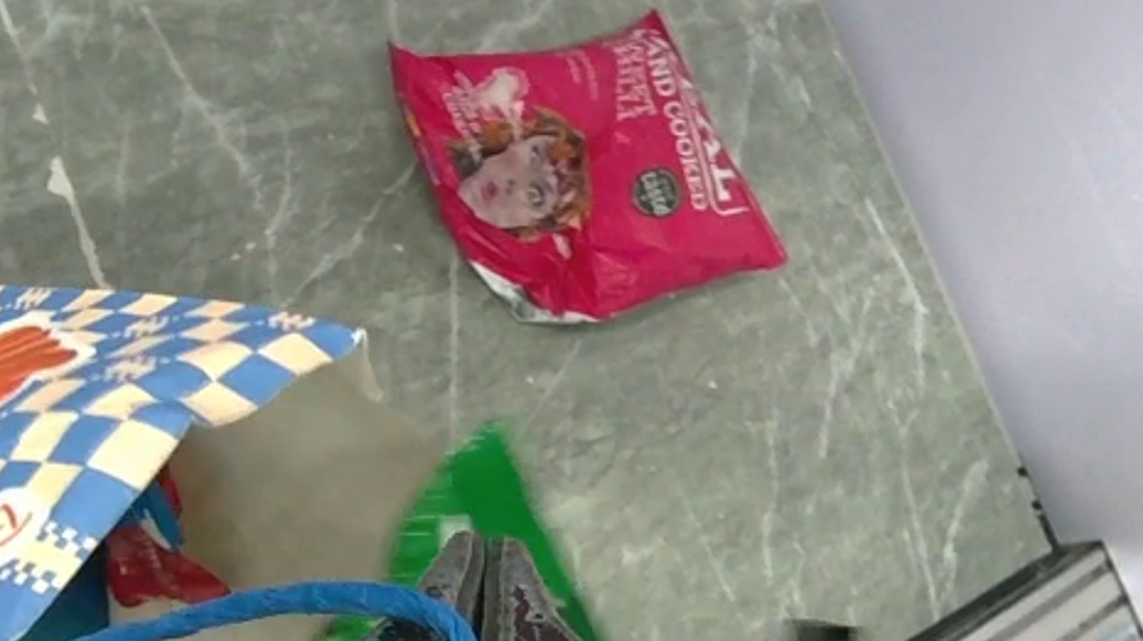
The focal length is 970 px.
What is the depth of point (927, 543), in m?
0.691
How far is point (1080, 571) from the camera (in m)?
0.757
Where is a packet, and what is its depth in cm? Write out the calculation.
Position in the image: (591, 192)
Opposite edges: (552, 50), (631, 309)
Apparent span = √((631 − 552)² + (309 − 50)²) = 271 px
Real span ≈ 16.1 cm
Distance = focal length × real span / apparent span = 970 × 16.1 / 271 = 57.6 cm
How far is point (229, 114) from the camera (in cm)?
52.9
